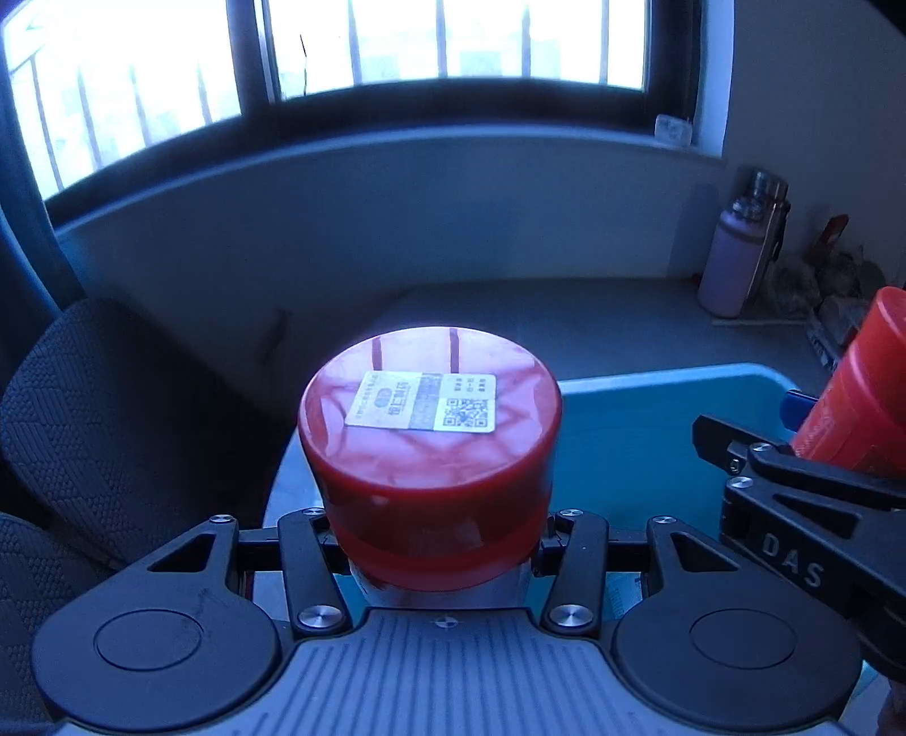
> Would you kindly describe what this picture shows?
A black and grey gripper holds a red-topped container in a dim, blue-tinted room, with a blue bin behind it, dark textured chairs or cushions on the left and a bright barred window above.
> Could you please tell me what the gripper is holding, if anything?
A container with a red lid
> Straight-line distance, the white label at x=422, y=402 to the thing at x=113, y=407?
72.4 cm
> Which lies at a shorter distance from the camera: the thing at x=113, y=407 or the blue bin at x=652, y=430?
The blue bin
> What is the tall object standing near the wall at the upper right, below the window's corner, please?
A pinkish bottle or flask
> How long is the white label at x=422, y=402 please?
2.6 cm
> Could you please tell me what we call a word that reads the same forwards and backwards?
A palindrome
